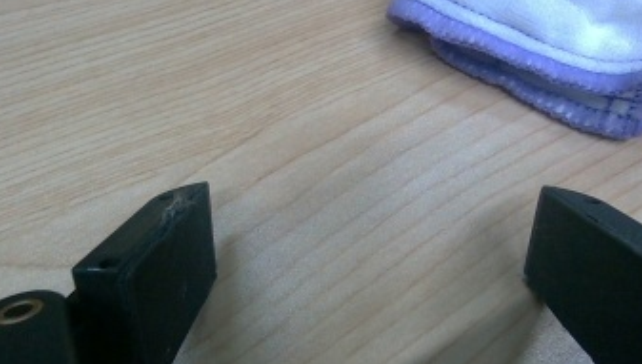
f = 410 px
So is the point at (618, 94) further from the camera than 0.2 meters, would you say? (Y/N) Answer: N
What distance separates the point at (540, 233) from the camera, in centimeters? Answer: Roughly 8.4 centimeters
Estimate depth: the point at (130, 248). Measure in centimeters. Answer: Roughly 6.4 centimeters
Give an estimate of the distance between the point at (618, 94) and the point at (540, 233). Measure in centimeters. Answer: Roughly 5.9 centimeters
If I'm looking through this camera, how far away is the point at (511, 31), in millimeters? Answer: Roughly 118 millimeters
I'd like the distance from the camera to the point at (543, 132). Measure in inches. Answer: Roughly 4.7 inches
